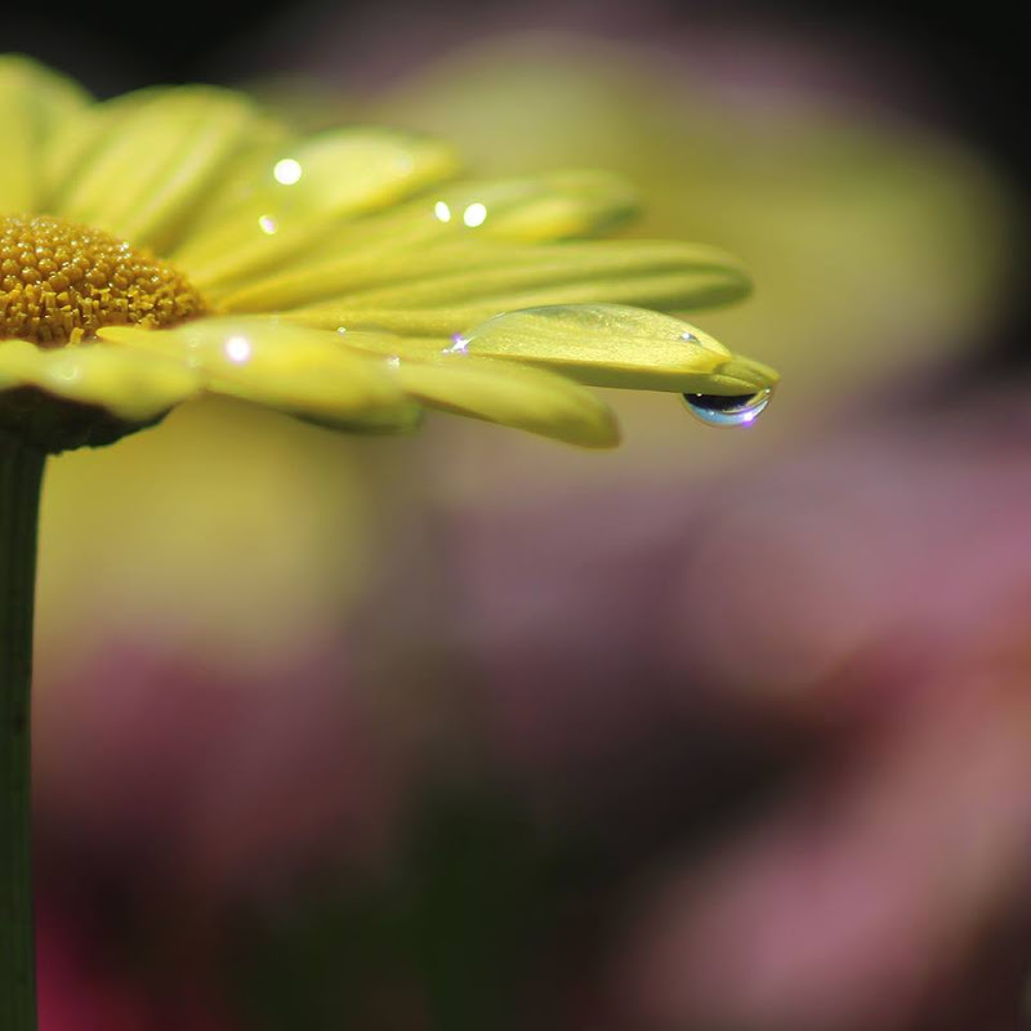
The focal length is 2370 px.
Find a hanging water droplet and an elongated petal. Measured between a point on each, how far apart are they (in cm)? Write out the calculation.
Hanging water droplet: at (728, 407), depth ≈ 8.5 cm
Elongated petal: at (501, 279), depth ≈ 8.6 cm
Offset in the image plane ≈ 0.9 cm
Depth offset = 8.6 − 8.5 = 0.1 cm
Distance = √(offset in the image plane² + depth offset²) = √(0.9² + 0.1²) = 0.9 cm
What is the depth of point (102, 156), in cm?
9.7
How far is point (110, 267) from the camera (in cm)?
8.3
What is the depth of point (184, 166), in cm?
9.5
